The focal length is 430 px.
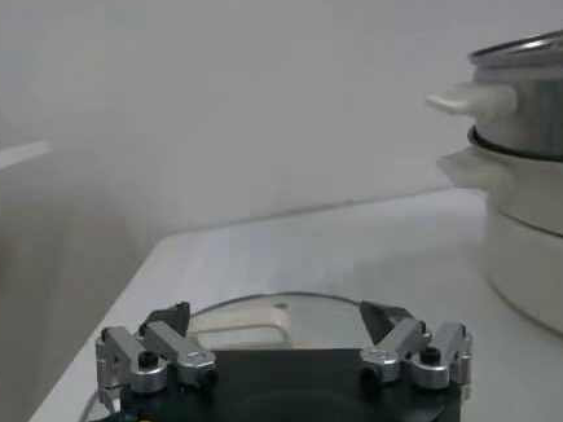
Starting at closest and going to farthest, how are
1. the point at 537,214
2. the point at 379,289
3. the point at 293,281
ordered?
the point at 537,214 → the point at 379,289 → the point at 293,281

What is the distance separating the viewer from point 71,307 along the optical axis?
80.0 cm

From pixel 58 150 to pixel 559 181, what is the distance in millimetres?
707

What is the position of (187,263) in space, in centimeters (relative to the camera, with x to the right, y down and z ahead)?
(-13.8, 7.6, 61.2)

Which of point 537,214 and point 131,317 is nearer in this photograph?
point 537,214

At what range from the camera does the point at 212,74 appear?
665 millimetres

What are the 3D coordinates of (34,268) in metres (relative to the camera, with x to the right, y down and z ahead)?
(-0.471, 0.109, 0.776)

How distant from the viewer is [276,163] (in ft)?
2.321

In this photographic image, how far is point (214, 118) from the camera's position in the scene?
68.6 cm

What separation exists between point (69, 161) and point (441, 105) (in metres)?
0.616

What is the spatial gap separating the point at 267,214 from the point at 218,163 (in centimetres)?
12.0

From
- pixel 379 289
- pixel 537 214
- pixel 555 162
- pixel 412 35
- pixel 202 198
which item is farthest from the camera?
pixel 202 198

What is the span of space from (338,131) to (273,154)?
11.0 centimetres

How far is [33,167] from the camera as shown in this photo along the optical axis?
0.715 metres

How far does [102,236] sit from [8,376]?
0.408m

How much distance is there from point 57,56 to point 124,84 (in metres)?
0.117

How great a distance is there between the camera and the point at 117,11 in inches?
25.05

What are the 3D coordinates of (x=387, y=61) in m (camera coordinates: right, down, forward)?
(0.160, -0.227, 0.654)

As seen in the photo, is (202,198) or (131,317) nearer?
(131,317)

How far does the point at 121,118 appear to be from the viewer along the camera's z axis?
2.258ft

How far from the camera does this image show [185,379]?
15.8 cm

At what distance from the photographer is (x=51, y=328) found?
0.816 metres

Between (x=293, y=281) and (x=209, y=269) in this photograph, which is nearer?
(x=293, y=281)
